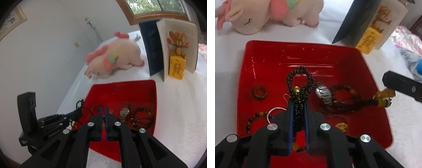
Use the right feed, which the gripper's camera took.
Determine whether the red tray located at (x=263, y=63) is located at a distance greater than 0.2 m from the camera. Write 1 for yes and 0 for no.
1
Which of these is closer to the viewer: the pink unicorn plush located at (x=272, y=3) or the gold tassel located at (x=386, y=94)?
the gold tassel
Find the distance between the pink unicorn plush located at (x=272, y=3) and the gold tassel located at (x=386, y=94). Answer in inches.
10.8 in
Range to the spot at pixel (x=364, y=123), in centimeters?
27.3 cm
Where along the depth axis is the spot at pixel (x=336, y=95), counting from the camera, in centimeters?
29.0 cm
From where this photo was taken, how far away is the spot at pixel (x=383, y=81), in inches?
5.5 in
